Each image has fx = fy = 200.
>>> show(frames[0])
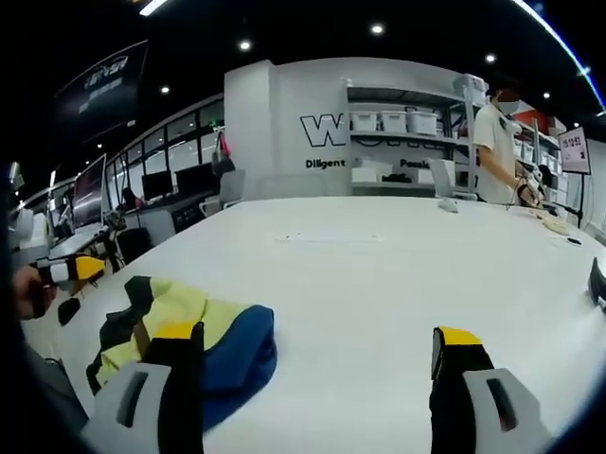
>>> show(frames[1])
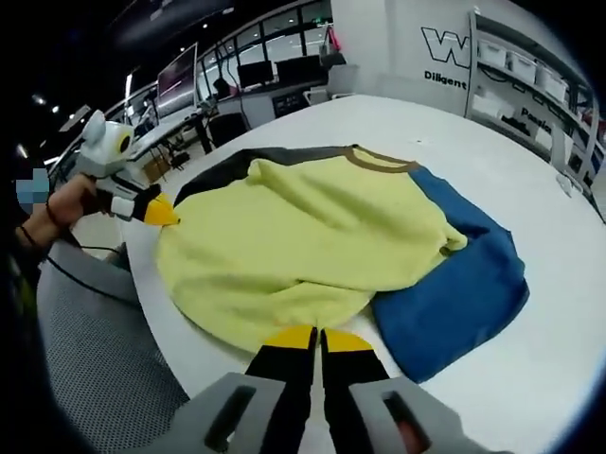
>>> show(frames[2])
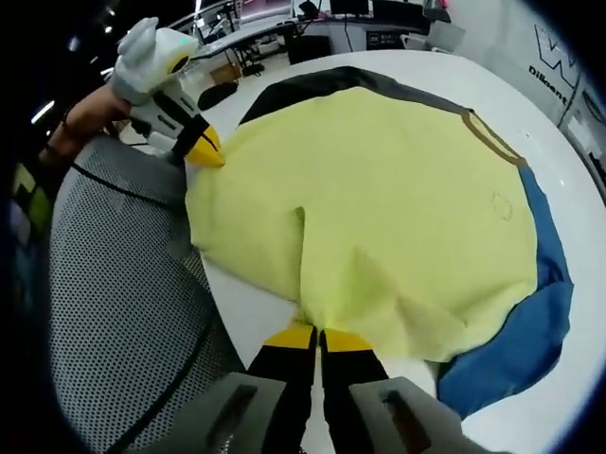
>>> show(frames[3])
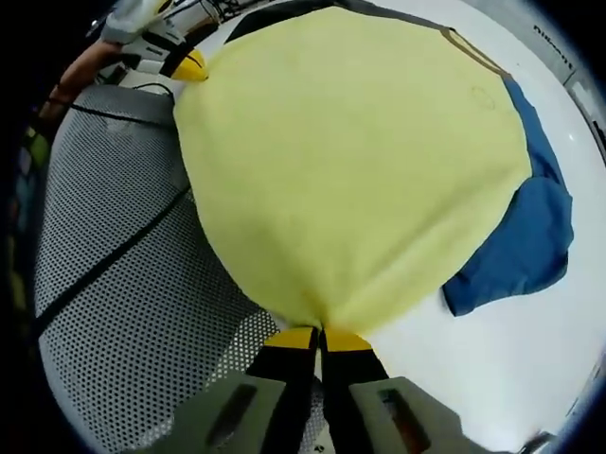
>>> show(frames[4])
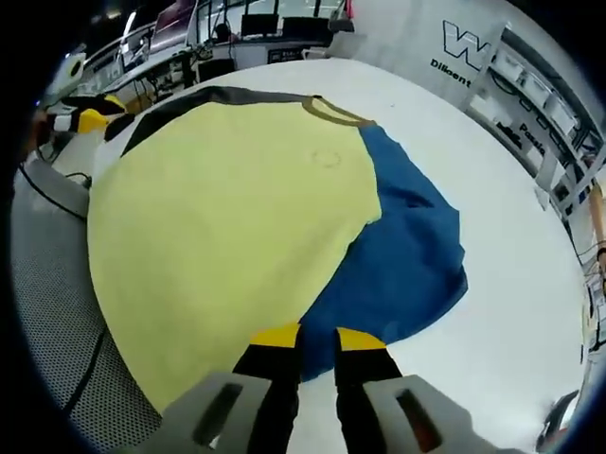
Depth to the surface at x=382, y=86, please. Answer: Roughly 47.1 cm.
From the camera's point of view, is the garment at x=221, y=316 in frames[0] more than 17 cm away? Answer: yes
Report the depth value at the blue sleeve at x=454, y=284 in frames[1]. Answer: Depth: 13.2 cm.
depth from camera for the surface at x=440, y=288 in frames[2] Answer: The surface at x=440, y=288 in frames[2] sits about 12.4 cm away.
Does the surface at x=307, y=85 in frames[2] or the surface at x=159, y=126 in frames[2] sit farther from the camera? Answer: The surface at x=307, y=85 in frames[2], it's more distant.
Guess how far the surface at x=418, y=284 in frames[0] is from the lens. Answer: 29.5 cm, roughly.
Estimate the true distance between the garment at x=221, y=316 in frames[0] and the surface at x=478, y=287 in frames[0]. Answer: 40.2 cm
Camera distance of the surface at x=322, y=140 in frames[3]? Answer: Depth: 12.8 cm.
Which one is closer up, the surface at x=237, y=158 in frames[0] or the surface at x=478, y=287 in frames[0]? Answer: The closer one is the surface at x=478, y=287 in frames[0].
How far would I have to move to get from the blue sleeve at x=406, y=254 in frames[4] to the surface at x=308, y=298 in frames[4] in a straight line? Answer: Straight line: 9.3 cm.
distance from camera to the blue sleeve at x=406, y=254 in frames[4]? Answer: I'd say 16.2 cm.
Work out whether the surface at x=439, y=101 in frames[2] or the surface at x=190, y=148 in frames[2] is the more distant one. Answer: The surface at x=439, y=101 in frames[2] is deeper.
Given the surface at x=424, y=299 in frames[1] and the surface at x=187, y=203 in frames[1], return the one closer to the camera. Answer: The surface at x=424, y=299 in frames[1] is closest.
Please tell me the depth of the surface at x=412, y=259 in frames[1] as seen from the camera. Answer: 14.2 cm from the camera.
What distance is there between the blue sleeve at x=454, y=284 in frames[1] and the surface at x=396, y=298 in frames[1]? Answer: The distance is about 5.8 cm.
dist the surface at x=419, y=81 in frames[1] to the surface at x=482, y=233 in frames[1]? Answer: Roughly 103.5 cm in a straight line.
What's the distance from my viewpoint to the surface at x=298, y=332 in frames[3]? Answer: The depth is 9.6 cm.
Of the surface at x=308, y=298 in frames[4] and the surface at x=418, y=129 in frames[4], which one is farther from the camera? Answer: The surface at x=418, y=129 in frames[4], it's more distant.
